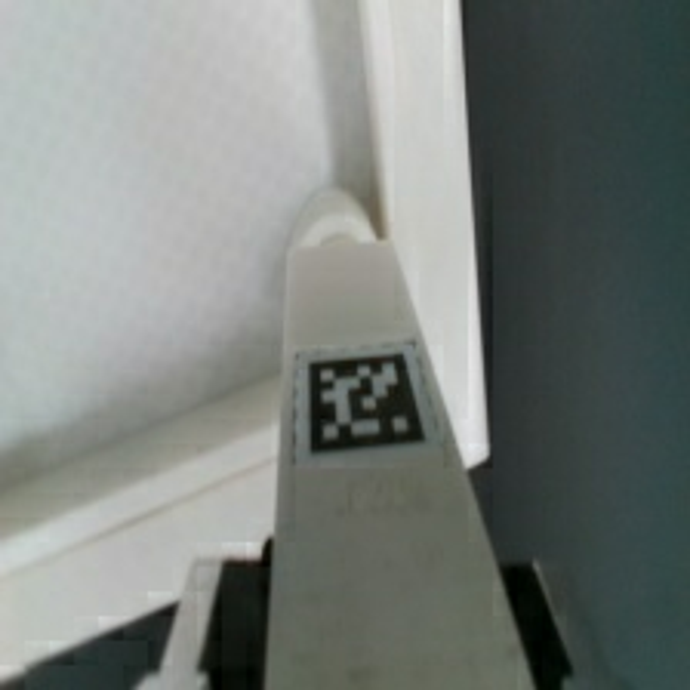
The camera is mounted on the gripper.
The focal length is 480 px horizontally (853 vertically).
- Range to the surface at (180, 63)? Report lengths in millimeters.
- 165 mm
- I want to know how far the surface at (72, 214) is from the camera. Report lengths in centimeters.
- 17.1 cm
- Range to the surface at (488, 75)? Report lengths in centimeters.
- 17.8 cm
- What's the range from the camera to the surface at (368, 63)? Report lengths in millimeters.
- 158 mm
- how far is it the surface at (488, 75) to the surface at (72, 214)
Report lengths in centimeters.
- 15.1 cm
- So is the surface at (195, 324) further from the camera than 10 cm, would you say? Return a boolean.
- True
